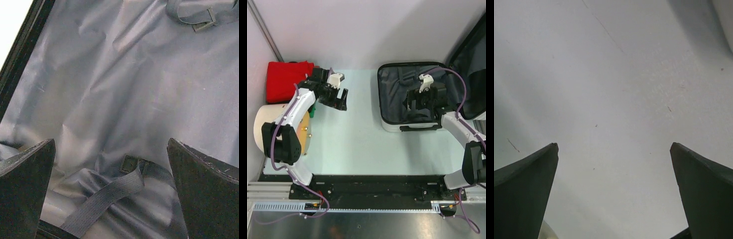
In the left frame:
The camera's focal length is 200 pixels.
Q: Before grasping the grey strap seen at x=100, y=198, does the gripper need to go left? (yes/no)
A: yes
